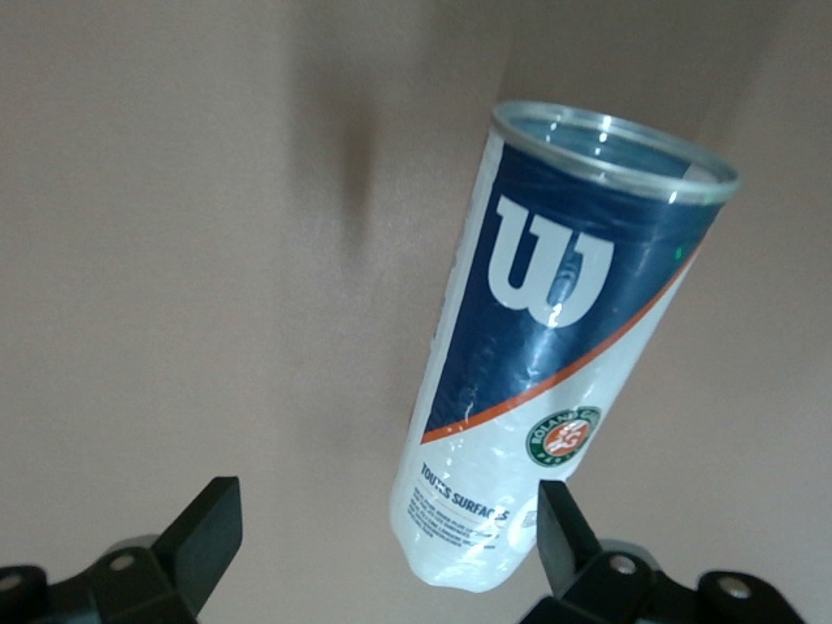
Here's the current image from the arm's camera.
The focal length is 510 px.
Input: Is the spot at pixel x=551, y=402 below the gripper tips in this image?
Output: No.
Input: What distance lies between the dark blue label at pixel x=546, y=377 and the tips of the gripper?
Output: About 0.067 metres straight-line.
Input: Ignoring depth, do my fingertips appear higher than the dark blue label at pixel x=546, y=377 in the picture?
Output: No.
